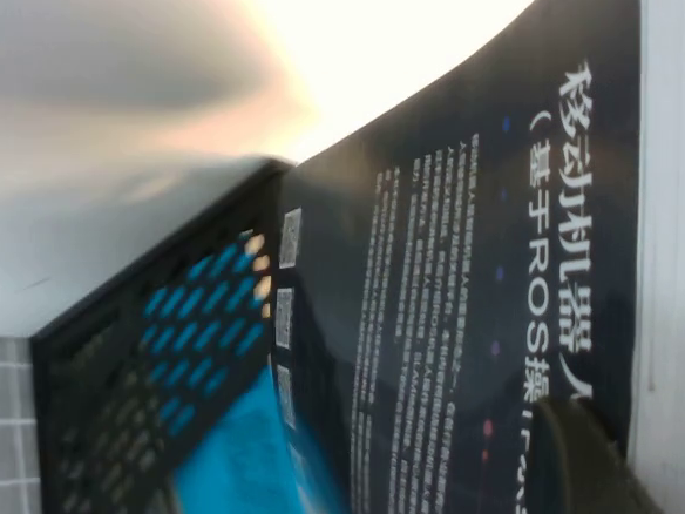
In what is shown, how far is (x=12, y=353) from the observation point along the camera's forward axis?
0.51 meters

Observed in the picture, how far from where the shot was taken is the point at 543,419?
10.1cm

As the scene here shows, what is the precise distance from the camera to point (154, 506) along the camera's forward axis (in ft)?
1.34

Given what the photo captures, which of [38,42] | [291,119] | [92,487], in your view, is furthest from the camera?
[92,487]

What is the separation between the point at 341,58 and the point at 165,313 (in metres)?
0.19

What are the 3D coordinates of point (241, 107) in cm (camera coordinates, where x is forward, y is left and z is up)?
(31.9, 4.5, 6.7)

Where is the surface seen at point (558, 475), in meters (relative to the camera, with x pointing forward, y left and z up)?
(0.084, -0.026, -0.026)

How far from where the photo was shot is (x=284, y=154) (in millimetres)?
366

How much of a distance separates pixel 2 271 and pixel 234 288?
144 millimetres

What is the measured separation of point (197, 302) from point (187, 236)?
1.61 inches

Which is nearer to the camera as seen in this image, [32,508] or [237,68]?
[237,68]

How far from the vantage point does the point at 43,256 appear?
1.345 feet

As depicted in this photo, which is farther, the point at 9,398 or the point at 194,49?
the point at 9,398

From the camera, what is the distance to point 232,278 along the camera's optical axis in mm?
381

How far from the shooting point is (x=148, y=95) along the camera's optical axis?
29.5 centimetres

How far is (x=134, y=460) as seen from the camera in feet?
1.38

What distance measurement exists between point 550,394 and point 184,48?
0.21 m

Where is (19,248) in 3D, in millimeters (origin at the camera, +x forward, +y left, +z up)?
(395, 178, 5)

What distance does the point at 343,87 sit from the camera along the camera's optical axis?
324mm

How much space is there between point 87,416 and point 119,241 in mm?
129

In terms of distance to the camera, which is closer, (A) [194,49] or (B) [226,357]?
(A) [194,49]

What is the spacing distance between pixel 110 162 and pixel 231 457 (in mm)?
163

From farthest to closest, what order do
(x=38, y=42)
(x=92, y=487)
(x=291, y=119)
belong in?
(x=92, y=487) > (x=291, y=119) > (x=38, y=42)
